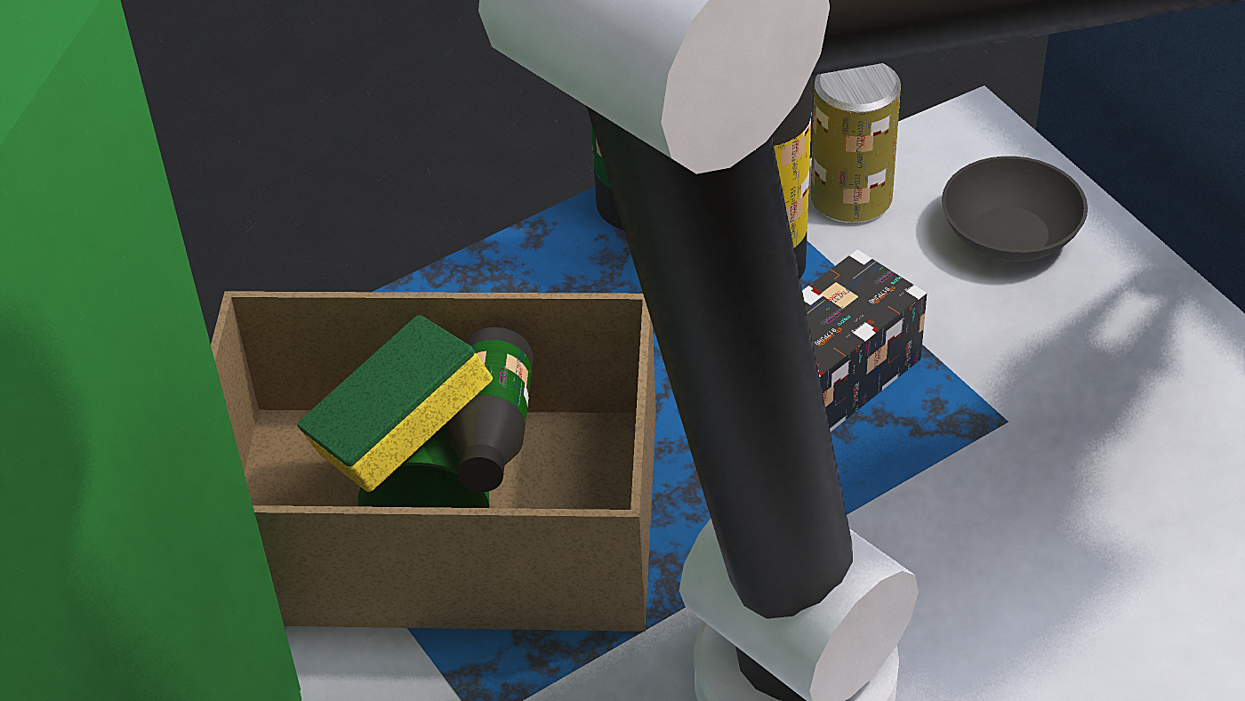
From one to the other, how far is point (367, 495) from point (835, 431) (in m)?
0.34

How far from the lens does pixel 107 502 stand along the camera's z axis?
101.6 cm

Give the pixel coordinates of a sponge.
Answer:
[395, 402]

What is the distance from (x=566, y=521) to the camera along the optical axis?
1.30 metres

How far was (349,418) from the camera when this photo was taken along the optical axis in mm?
1353

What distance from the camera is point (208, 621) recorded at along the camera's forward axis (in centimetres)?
117.0

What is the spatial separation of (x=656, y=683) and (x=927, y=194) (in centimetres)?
52.2

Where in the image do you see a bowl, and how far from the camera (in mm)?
(1014,207), 1649 mm

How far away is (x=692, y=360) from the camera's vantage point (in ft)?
3.32

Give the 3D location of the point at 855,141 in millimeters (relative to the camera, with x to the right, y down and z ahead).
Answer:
(179, -160, 1583)

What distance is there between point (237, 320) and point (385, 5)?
4.906 ft

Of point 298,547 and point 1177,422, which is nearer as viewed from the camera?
point 298,547

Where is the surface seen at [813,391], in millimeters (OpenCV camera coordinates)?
(99, 21, 1071)

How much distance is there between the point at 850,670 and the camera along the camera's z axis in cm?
125.2

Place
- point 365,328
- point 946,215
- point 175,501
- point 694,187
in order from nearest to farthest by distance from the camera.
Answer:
point 694,187 < point 175,501 < point 365,328 < point 946,215

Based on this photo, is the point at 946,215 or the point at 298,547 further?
the point at 946,215

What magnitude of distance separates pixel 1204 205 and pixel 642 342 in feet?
1.82

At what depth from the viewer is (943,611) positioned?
1.38m

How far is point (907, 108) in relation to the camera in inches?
105.55
